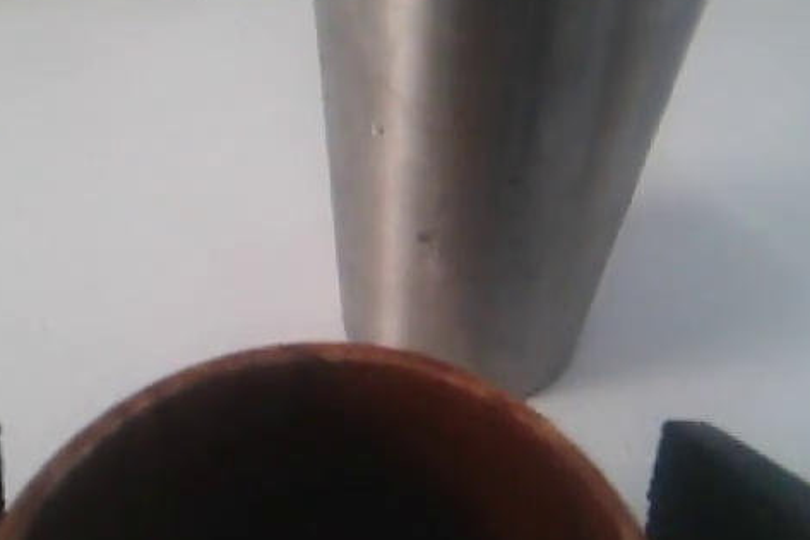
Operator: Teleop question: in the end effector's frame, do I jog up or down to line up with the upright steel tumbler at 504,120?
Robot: Up.
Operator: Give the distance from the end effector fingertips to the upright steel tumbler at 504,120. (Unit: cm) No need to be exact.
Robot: ~7 cm.
